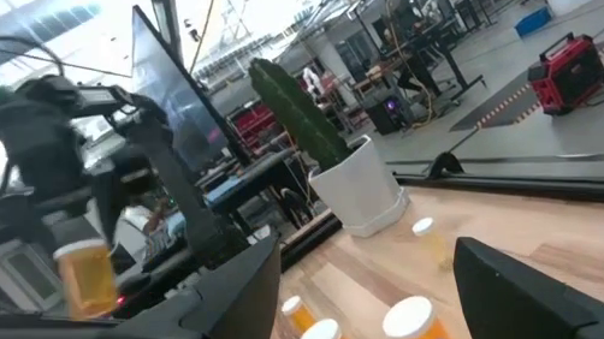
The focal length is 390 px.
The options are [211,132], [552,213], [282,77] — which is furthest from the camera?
[211,132]

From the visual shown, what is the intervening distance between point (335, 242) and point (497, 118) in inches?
132.21

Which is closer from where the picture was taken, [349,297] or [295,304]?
[295,304]

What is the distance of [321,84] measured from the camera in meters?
5.120

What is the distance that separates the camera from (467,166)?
10.005 ft

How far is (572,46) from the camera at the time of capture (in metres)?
2.734

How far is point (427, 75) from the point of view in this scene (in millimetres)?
4858

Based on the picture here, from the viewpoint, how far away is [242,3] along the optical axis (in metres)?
4.833

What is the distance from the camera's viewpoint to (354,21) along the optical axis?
498.1 cm

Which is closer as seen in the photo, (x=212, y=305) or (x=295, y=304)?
(x=212, y=305)

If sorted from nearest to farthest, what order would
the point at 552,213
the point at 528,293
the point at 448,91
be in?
1. the point at 528,293
2. the point at 552,213
3. the point at 448,91

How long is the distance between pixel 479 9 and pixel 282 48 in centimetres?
274.3

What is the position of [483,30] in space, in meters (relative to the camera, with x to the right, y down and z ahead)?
(2.566, -1.969, 5.385)

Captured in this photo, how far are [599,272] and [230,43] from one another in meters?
5.002

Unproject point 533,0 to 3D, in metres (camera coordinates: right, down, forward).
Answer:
(3.155, -2.305, 5.128)

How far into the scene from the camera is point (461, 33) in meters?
5.265

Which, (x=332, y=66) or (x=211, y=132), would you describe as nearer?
(x=211, y=132)

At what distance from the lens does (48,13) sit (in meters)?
3.611

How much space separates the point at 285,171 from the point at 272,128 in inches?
128.17

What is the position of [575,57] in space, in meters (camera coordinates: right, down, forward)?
(1.986, -0.818, 2.699)

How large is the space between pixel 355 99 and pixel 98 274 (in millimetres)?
4968

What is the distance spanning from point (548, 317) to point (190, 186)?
73.4 cm

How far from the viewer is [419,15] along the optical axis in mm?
4834
